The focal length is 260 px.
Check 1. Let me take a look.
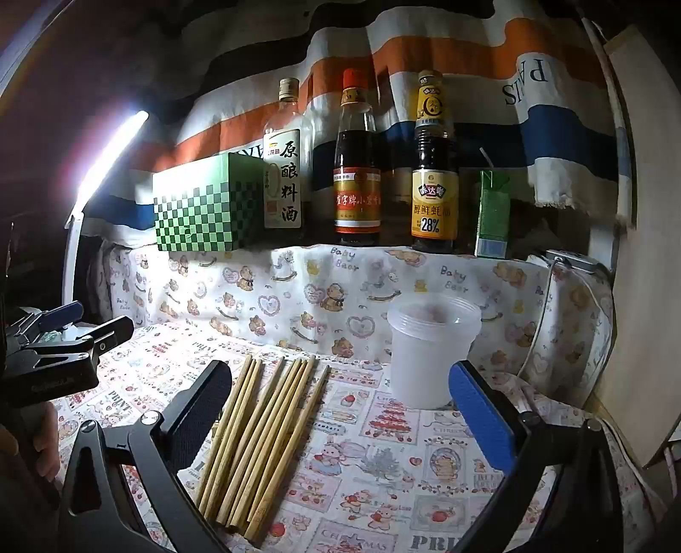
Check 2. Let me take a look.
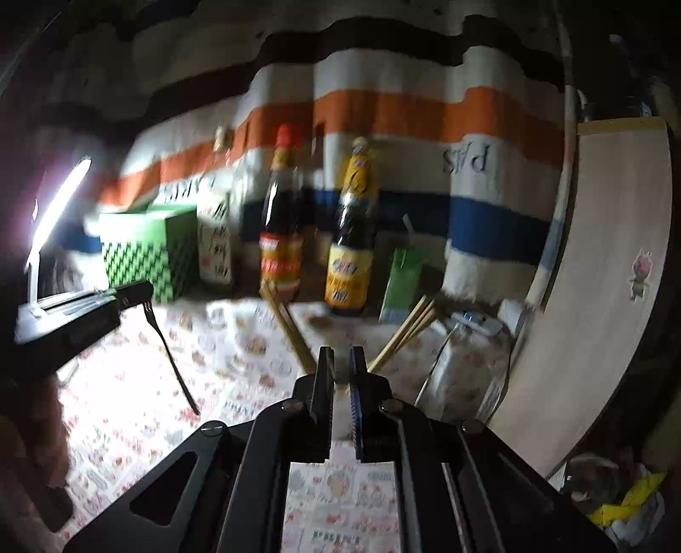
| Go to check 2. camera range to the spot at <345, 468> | 28.2 cm. |
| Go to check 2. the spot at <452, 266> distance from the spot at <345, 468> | 29.3 cm. |
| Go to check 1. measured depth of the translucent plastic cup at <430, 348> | 22.2 cm. |
